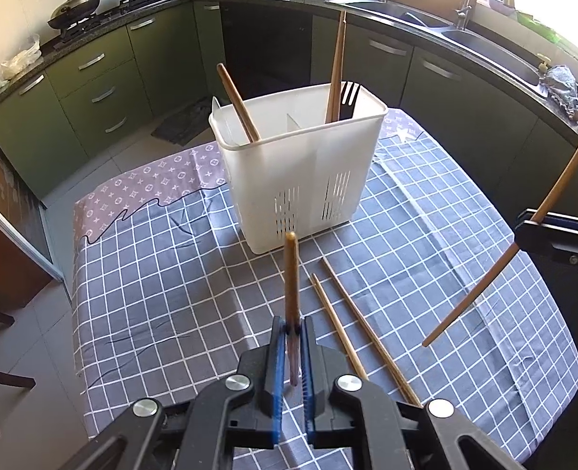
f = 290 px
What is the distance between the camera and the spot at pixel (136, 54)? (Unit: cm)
Approximately 120.4 cm.
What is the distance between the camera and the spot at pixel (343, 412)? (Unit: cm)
Approximately 6.8 cm.
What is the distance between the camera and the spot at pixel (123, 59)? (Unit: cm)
Approximately 117.2 cm.
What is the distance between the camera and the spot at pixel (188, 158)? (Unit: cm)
Approximately 42.6 cm.
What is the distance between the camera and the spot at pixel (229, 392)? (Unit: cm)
Approximately 7.1 cm.
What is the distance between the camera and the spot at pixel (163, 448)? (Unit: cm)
Approximately 5.7 cm.
